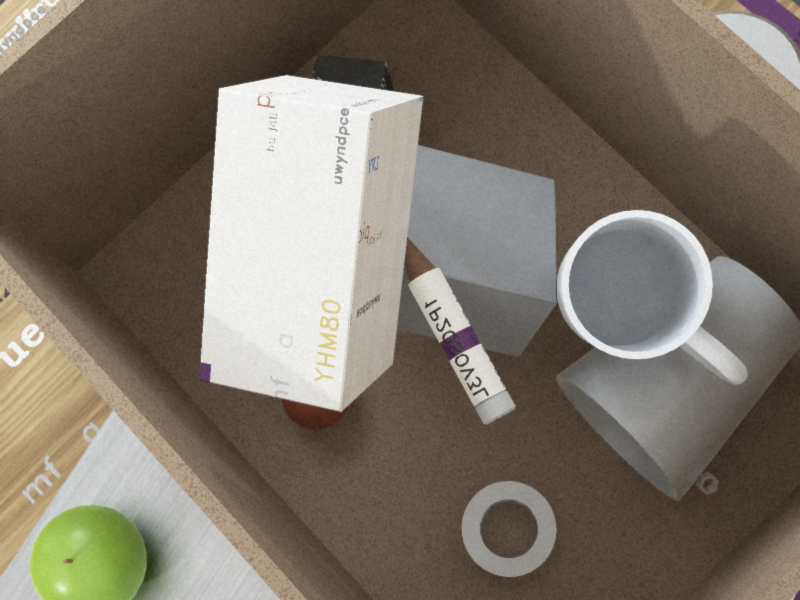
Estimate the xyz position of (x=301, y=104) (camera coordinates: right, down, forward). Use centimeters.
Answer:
(-4.0, -7.9, 51.4)

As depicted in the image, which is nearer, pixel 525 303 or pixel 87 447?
pixel 525 303

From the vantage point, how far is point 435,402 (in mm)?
734

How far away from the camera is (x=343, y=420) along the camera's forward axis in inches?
29.00

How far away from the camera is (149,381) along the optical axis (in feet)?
2.09

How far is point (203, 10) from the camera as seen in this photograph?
0.65 meters

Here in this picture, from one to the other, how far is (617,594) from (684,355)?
15.0cm

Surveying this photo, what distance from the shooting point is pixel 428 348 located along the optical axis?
2.433 feet

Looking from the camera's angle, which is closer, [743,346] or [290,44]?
[743,346]

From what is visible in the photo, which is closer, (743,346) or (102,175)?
(743,346)

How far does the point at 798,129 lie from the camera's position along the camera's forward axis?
21.25 inches

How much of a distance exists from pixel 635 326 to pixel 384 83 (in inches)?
7.77

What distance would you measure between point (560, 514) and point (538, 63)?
0.26 m

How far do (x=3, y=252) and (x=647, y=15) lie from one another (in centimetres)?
30.8

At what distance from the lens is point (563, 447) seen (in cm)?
72.2

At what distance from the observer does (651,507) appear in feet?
2.33

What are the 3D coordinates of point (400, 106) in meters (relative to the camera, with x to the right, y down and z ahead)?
(0.000, -0.083, 0.543)
